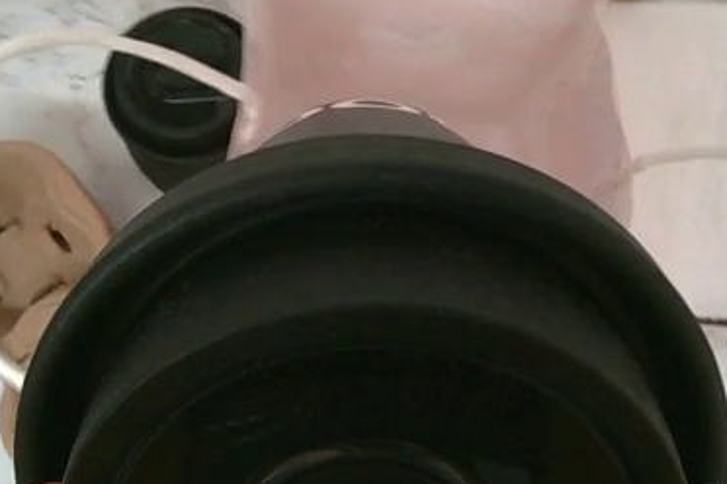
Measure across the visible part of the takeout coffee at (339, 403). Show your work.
True size: about 8.1 cm
Edges: (22, 403), (724, 403)
Size in the image = 724 - 22 = 702 px
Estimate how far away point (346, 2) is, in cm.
23.9
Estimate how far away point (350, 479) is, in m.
0.073
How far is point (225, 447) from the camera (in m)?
0.075
